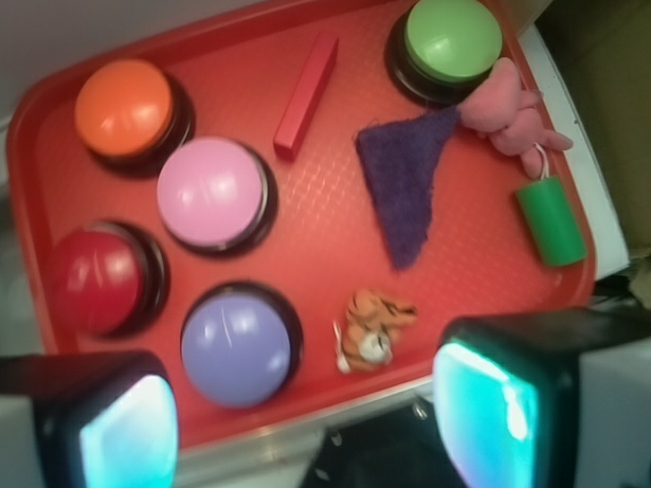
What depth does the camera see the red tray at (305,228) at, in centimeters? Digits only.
26.1
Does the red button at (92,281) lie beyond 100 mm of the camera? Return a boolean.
true
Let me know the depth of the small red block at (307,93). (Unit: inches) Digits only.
9.6
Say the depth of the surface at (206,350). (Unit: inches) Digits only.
8.7
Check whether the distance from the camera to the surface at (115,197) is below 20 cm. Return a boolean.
false
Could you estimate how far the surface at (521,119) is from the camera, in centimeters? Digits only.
24.2
